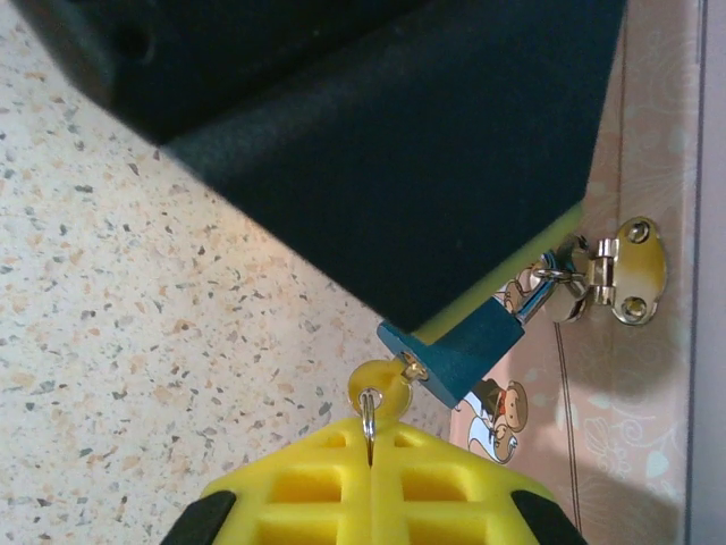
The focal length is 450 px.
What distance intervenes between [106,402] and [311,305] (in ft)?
0.213

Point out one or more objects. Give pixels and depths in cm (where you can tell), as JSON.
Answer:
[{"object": "key", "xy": [382, 390]}, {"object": "desk", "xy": [137, 285], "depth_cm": 12.8}]

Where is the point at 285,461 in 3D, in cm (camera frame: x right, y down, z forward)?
(-1.3, 3.0, 7.3)

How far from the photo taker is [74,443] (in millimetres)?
121

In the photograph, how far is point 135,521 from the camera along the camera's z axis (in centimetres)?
12.5

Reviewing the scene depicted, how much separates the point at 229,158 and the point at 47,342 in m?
0.113

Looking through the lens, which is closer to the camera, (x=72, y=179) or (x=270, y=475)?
(x=270, y=475)

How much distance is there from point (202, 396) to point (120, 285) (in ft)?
0.132

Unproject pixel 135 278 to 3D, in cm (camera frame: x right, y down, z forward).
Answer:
(-6.6, 0.0, 12.8)

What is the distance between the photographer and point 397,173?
0.048m

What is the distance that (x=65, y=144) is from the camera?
12.3 cm

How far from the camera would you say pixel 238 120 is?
0.135 ft

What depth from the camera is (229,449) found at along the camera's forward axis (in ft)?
0.442

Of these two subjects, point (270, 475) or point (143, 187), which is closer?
point (270, 475)

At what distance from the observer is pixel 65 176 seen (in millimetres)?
123

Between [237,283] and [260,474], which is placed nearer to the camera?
[260,474]

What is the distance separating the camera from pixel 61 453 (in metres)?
0.120

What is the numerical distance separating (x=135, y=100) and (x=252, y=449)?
12.3 centimetres
